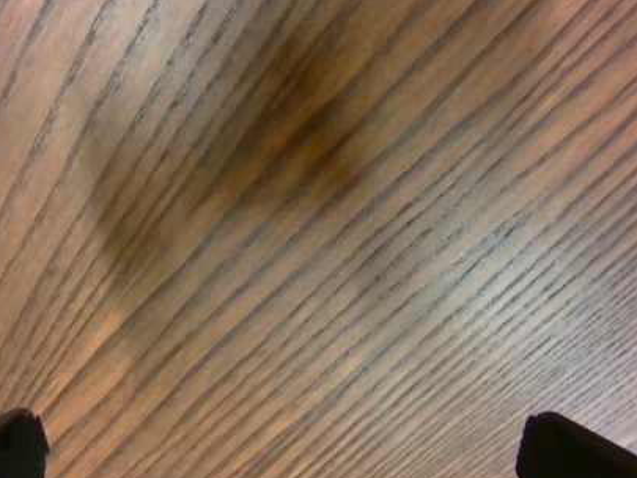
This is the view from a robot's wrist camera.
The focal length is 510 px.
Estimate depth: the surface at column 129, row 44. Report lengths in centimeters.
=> approx. 12.4 cm
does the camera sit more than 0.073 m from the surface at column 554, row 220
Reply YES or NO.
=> YES
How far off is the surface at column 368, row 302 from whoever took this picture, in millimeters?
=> approx. 157 mm
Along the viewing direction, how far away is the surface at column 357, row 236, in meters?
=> approx. 0.148 m
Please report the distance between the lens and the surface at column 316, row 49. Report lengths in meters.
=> approx. 0.128 m
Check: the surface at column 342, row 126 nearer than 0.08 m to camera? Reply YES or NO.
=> NO
